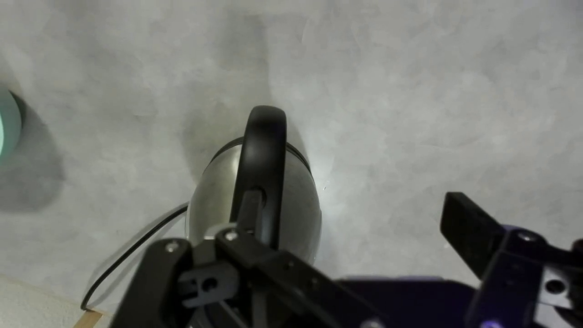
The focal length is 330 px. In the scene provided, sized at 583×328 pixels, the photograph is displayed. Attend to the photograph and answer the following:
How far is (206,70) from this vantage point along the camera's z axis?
0.45m

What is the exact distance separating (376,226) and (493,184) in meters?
0.19

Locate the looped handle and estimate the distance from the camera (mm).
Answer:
[264,141], 268 mm

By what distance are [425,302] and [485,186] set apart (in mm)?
494

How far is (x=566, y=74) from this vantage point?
18.09 inches

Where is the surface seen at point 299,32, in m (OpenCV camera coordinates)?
(0.008, -0.173, 0.435)

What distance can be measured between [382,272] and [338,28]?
383 millimetres

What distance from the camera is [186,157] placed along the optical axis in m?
0.48

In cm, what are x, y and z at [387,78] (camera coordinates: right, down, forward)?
(13.0, -11.9, 45.5)

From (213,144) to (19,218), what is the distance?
32.3 centimetres

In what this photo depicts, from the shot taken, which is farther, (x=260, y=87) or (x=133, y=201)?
(x=133, y=201)

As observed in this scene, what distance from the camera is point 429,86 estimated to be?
0.46 m

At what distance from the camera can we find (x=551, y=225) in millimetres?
532

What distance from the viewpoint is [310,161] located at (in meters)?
0.49

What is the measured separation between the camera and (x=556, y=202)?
0.52 meters

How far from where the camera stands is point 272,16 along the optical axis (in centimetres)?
42.8

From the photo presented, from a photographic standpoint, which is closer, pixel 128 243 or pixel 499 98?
pixel 499 98
